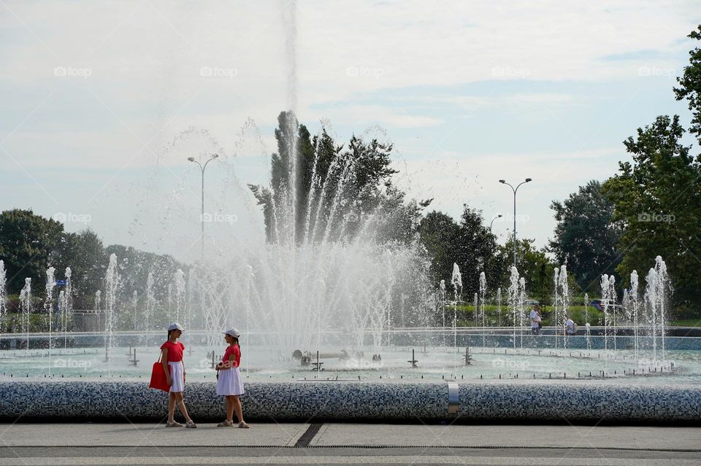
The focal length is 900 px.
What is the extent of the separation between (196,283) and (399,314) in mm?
12914

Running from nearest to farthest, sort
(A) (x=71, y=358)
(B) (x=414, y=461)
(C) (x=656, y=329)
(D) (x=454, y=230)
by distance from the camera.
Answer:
(B) (x=414, y=461) < (A) (x=71, y=358) < (C) (x=656, y=329) < (D) (x=454, y=230)

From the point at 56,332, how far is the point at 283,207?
11.7 metres

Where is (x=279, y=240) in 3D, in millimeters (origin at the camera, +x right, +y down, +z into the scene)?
(-1904, 195, 24047)

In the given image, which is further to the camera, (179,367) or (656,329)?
(656,329)

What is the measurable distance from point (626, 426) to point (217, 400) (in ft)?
16.3

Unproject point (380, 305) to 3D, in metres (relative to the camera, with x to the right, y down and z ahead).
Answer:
(1.09, 2.62, 32.22)

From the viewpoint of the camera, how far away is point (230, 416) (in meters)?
10.6

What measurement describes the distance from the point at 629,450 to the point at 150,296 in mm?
44941

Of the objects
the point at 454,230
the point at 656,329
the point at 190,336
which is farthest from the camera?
the point at 454,230

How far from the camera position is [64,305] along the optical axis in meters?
45.0

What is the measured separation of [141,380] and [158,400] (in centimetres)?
135

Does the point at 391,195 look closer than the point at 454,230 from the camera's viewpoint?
Yes

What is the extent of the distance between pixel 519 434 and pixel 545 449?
3.42ft

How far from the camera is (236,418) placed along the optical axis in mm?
11180

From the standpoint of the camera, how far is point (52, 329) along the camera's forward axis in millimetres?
41219

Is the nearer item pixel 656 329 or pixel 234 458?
pixel 234 458

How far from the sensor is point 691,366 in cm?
2120

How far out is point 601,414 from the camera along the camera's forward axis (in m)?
10.8

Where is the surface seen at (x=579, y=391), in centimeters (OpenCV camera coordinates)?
(276, 191, 1086)

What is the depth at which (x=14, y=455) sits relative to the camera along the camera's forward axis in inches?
345

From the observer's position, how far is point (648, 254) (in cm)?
4572

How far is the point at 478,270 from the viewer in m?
58.0
